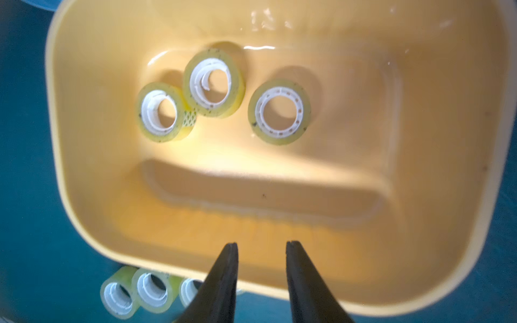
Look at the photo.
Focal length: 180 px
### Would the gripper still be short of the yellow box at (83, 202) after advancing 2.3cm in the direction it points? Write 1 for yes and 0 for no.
1

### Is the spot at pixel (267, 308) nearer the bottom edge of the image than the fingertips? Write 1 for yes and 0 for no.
1

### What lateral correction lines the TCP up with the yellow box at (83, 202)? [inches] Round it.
5 left

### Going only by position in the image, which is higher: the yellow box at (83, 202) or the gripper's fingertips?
the yellow box at (83, 202)

